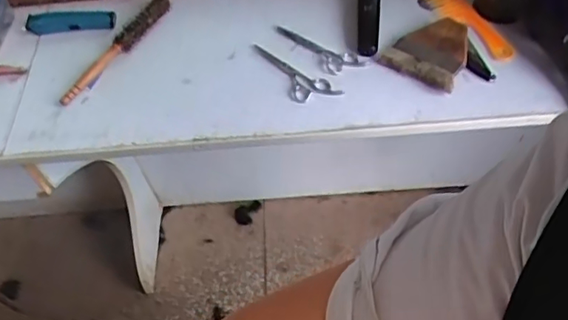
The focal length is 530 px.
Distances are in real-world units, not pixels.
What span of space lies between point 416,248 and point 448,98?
567mm

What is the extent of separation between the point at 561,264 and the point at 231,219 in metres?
1.389

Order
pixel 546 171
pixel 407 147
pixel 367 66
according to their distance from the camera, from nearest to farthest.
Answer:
1. pixel 546 171
2. pixel 367 66
3. pixel 407 147

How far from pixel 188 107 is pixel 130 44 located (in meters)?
0.148

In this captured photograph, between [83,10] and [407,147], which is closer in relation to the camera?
[83,10]

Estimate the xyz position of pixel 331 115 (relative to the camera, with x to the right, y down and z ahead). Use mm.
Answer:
(74, -68, 828)

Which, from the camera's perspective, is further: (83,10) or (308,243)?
(308,243)

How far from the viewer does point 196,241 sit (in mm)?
1514

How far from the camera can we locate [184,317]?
1388 millimetres

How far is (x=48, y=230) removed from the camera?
150.8 cm

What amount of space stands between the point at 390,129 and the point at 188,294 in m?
0.872

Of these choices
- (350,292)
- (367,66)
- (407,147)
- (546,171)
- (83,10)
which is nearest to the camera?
(546,171)

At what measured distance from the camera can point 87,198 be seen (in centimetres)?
146.3

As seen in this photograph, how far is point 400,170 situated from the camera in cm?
137.6

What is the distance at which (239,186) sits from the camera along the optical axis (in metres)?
1.454

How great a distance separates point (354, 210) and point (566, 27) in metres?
0.805

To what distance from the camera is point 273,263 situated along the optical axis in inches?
57.61

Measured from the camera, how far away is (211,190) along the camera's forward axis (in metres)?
1.473

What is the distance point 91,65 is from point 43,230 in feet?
2.782

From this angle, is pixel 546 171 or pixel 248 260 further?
pixel 248 260

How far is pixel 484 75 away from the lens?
807 mm

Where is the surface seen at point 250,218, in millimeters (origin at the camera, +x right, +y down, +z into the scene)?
(-96, 168, 1529)

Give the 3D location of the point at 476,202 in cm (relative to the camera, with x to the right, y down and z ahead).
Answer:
(8.6, 1.9, 23.8)
